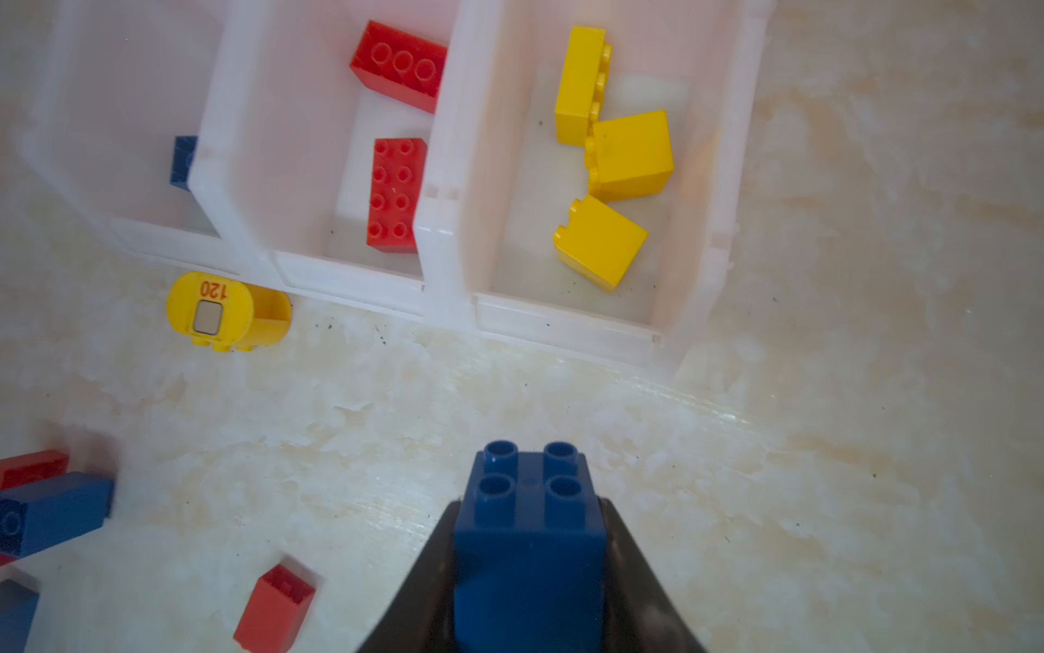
**Question:** Does the binned yellow brick at (600,241) appear to the left or to the right of the small red lego at (400,155) in the frame?
**Answer:** right

**Question:** Is the binned yellow brick at (600,241) less than 0.9 inches wide from edge to edge?
**Answer:** no

**Question:** Vertically in the image, from the blue lego at (530,529) to the small red lego at (400,155): up or down?
**Answer:** up

**Question:** depth relative to the camera, the small red lego at (400,155) vs the blue lego at (530,529): farther or closer?
**Answer:** farther

